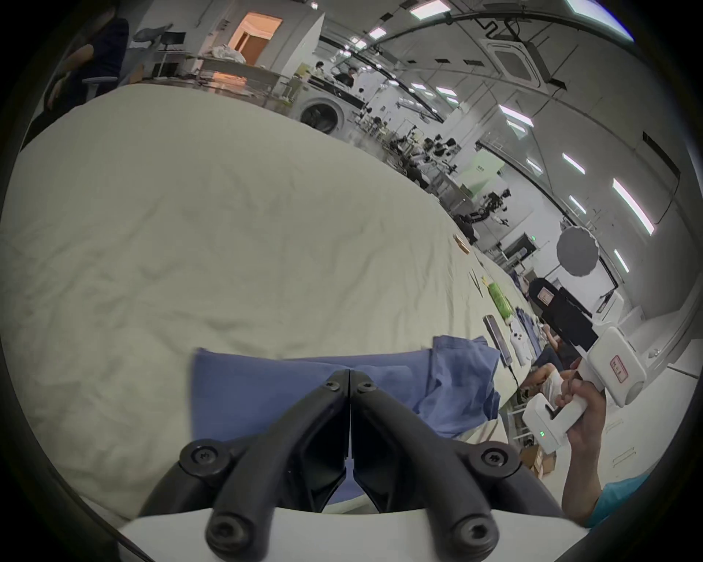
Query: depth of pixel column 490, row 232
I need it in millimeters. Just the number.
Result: 4224
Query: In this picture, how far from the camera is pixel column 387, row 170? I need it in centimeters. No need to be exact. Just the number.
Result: 96
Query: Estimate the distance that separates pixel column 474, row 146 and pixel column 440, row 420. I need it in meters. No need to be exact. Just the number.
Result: 8.39
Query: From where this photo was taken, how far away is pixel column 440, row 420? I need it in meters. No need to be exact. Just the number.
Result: 0.22
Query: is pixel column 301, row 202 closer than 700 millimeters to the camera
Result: Yes.
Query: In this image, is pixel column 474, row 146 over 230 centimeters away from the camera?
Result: Yes.
